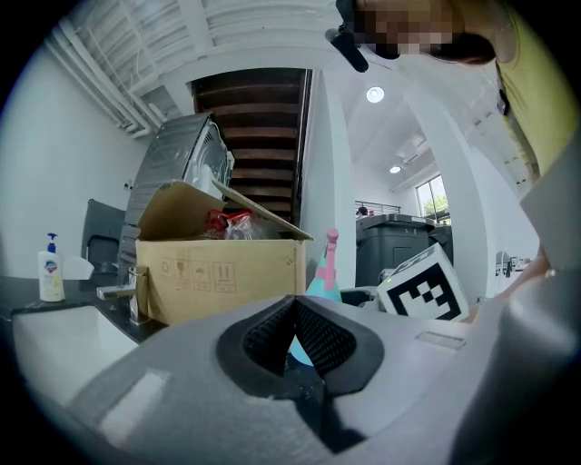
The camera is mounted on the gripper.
The depth of the spot at pixel (393,165) exceeds that of the spot at pixel (265,267) by one hundred ninety-four inches.
From the lens, the cardboard box at (221,276) is about eleven inches away.
The camera is separated from the spot at pixel (310,191) by forty-nine inches.
